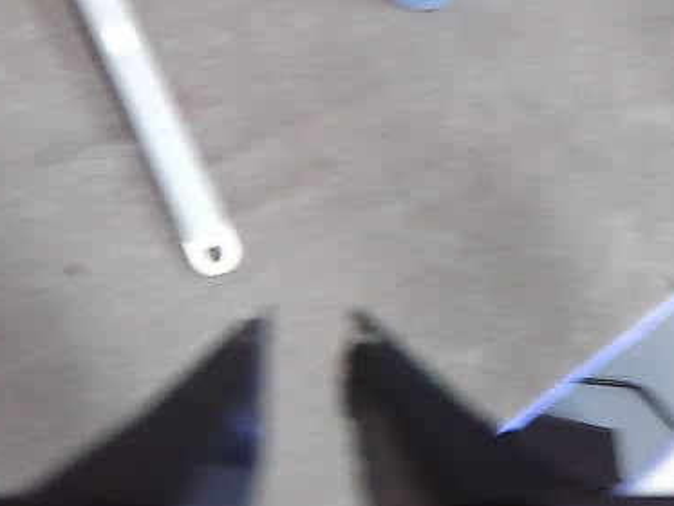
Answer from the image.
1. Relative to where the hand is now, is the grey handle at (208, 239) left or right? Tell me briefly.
Left!
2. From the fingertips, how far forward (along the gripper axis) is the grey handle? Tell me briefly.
Still 214 mm.
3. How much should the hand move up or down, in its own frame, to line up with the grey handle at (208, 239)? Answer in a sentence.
Move 83 mm down.
